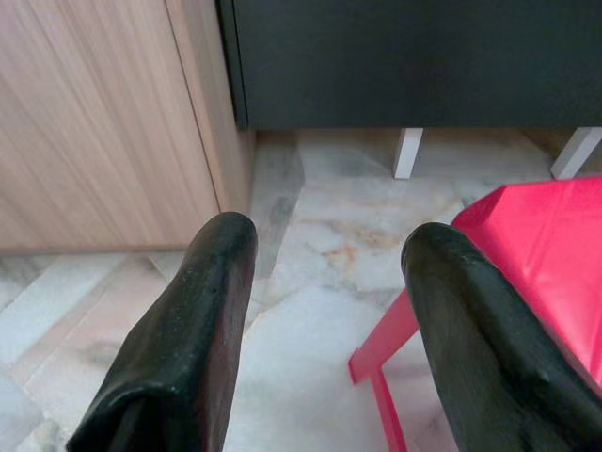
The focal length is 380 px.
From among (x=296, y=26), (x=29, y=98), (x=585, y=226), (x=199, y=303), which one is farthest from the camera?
(x=296, y=26)

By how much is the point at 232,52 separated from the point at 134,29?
0.213 meters

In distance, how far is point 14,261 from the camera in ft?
2.600

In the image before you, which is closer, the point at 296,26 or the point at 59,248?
the point at 296,26

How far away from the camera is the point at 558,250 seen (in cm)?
24.3

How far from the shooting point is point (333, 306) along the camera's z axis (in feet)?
2.351

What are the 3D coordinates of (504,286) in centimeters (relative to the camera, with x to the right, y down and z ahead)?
(3.7, 1.1, 6.9)

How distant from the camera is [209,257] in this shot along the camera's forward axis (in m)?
0.075

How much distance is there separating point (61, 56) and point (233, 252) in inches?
18.14

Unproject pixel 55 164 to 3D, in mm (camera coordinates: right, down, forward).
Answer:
(-354, -89, 539)

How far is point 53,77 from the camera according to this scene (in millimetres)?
435

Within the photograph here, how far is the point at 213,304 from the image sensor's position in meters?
0.064

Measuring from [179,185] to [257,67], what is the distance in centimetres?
22.6

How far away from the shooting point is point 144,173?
0.555 m

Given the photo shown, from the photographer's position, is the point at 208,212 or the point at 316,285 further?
the point at 316,285

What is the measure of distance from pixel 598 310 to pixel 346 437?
1.512ft

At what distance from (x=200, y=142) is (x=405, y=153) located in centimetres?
52.5

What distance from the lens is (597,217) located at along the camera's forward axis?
0.857 feet

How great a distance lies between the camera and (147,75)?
43.3 centimetres

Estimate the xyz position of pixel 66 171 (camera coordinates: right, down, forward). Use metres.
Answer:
(-0.345, -0.079, 0.551)

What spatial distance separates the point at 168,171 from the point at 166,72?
15.9 centimetres

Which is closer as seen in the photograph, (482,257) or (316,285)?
(482,257)

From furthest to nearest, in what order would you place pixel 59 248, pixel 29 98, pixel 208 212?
pixel 59 248 → pixel 208 212 → pixel 29 98
